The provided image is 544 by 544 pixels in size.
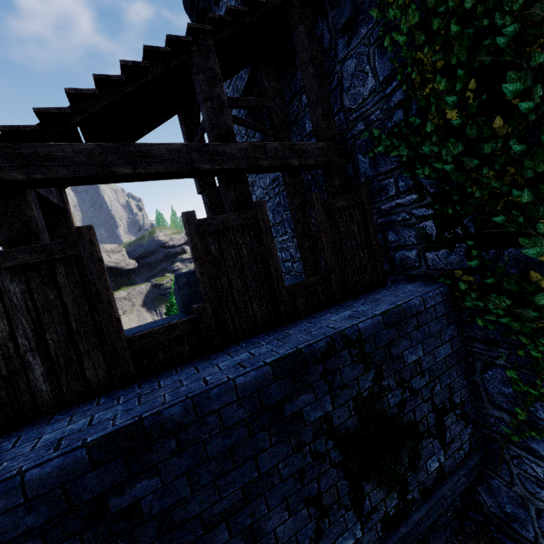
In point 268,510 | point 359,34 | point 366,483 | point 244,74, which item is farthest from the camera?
point 244,74

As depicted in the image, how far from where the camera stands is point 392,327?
329cm

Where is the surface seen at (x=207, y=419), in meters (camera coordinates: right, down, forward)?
(-0.54, 1.25, 2.31)

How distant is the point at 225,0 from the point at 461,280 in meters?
10.3

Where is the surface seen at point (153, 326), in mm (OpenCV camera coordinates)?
(-2549, 1179, 5848)

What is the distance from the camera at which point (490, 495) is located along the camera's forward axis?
4168 mm

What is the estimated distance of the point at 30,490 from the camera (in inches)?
70.6

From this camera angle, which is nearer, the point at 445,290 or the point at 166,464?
the point at 166,464

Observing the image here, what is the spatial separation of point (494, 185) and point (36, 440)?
4984 mm

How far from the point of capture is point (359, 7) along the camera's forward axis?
4.13 metres

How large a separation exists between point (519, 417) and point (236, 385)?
3.68 m

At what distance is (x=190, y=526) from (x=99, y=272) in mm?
2407

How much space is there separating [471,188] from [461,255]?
893mm

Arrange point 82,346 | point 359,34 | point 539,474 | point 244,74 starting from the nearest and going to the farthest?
1. point 82,346
2. point 539,474
3. point 359,34
4. point 244,74

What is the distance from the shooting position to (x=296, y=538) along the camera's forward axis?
8.66 ft

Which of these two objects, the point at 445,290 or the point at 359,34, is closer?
the point at 445,290

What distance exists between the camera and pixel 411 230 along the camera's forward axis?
4.28m

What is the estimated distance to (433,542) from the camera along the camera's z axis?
399 centimetres

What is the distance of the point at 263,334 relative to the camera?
11.6ft

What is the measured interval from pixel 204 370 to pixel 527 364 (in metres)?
3.79

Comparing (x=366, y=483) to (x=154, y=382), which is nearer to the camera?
(x=154, y=382)

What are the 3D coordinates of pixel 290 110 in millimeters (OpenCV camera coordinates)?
(440, -3897, 6547)

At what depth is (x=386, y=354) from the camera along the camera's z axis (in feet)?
10.6
